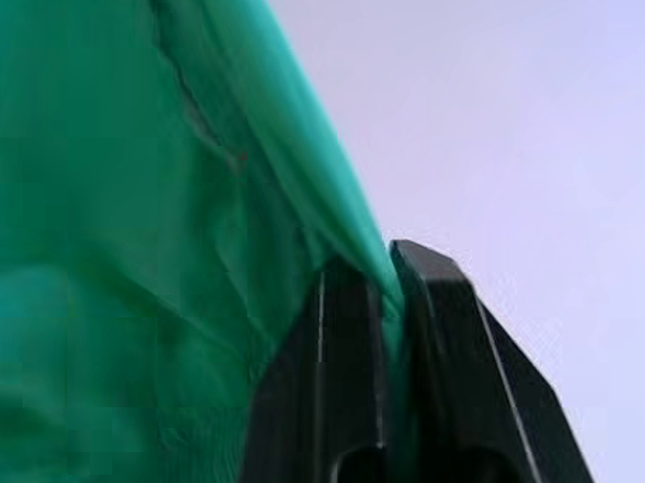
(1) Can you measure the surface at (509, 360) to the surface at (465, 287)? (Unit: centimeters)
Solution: 1 cm
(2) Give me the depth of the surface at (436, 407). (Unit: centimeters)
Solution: 7 cm
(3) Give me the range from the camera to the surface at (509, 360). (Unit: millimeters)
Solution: 70 mm
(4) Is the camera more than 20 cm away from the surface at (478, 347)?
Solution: nope
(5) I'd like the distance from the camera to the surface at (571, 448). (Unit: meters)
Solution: 0.06 m
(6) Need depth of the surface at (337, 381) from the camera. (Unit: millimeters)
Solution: 64 mm
